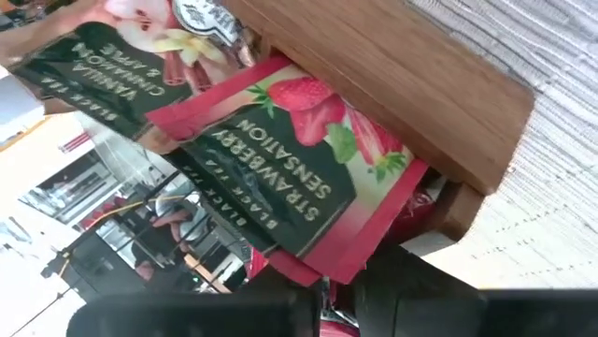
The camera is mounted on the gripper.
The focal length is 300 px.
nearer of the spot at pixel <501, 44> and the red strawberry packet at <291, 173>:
The red strawberry packet at <291, 173>
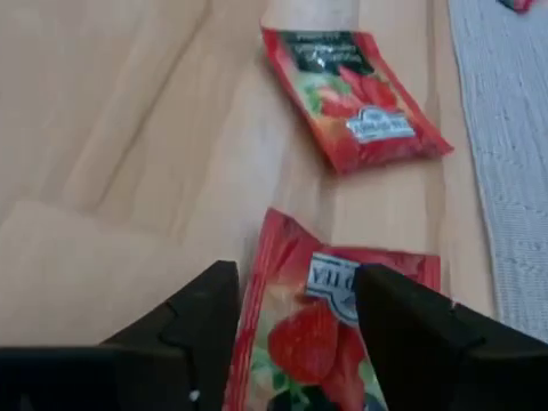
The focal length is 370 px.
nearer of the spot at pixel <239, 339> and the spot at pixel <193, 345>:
The spot at pixel <193, 345>
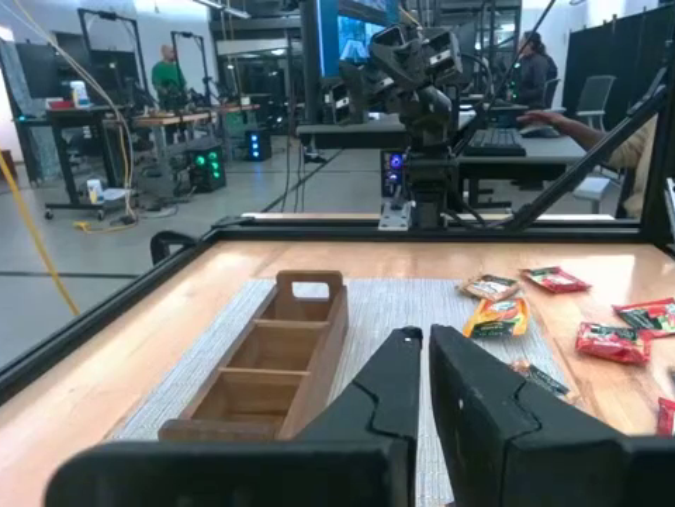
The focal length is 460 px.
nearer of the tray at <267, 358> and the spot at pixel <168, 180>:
The tray at <267, 358>
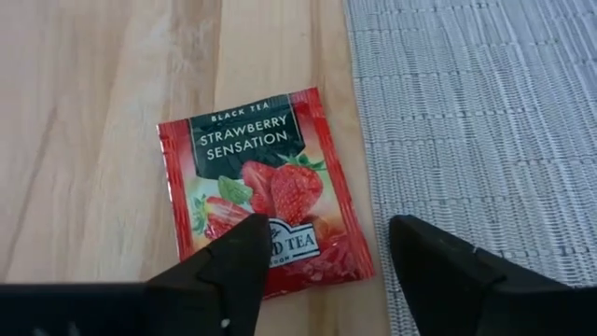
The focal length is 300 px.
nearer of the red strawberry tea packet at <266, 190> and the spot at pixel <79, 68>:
The red strawberry tea packet at <266, 190>
